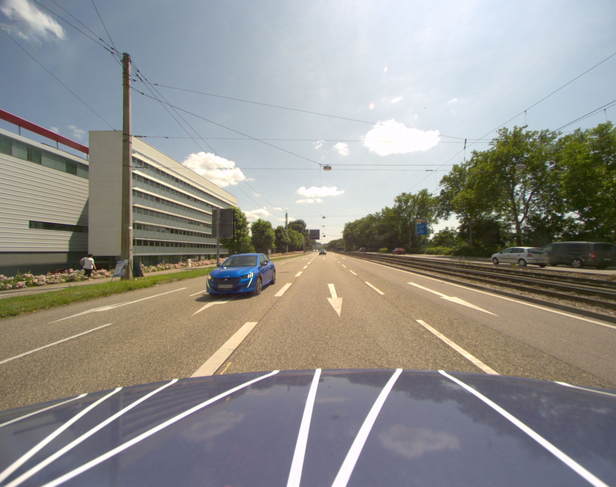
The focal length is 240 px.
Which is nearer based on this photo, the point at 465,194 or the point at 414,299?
the point at 414,299

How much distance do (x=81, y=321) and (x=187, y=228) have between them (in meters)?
69.2

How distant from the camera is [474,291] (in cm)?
829

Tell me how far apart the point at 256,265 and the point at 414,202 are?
211 ft

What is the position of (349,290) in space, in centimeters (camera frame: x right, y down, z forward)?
(166, 186, 920)

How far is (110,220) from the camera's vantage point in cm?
4922

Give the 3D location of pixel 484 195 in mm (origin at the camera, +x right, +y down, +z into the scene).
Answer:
(20930, -5555, 27323)

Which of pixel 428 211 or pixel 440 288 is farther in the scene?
pixel 428 211

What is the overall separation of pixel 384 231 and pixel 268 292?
74.7 metres

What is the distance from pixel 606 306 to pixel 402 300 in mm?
5621

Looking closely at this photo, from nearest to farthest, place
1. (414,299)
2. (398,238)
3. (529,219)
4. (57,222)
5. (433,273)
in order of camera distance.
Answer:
(414,299)
(433,273)
(529,219)
(57,222)
(398,238)

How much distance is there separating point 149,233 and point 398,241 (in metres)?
65.9

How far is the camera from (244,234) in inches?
1423

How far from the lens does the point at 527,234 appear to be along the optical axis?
27.7 metres

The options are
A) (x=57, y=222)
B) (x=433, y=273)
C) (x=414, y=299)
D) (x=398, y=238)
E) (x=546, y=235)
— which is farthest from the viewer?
(x=398, y=238)

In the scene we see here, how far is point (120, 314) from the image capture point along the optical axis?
276 inches

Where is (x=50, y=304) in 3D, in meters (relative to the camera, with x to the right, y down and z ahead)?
(-8.10, 1.94, 7.91)

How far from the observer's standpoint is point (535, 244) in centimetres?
2794

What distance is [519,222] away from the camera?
29.9 metres

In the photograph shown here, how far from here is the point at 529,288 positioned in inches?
362

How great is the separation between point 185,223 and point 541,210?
73.9 metres

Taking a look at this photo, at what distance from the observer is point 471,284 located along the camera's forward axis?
392 inches

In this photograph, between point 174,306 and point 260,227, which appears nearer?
point 174,306
